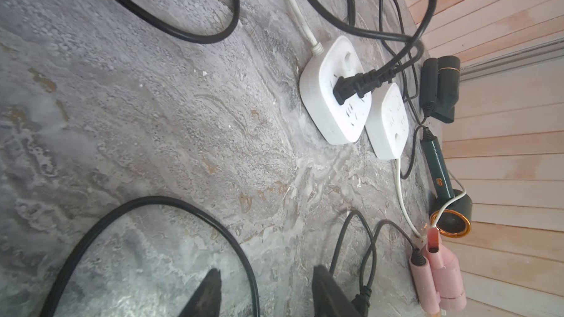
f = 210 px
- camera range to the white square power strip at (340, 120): 22 centimetres.
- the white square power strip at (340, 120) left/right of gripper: Right.
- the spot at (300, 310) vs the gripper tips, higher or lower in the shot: Lower.
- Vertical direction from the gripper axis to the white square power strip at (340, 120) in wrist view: Up.
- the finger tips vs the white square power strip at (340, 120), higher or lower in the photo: Lower.
